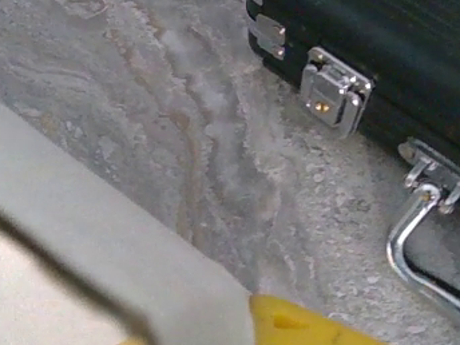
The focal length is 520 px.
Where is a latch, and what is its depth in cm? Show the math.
Pixel: (333, 91)
Edge pixels: (302, 73), (363, 113)
Apparent size = √((363 - 302)² + (113 - 73)²) = 73 px
Physical size ≈ 2.7 cm
Distance = focal length · physical size / apparent size = 520 · 2.7 / 73 = 19.2 cm
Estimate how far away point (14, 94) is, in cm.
24.5
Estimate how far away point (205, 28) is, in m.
0.258
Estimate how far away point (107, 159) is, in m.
0.227
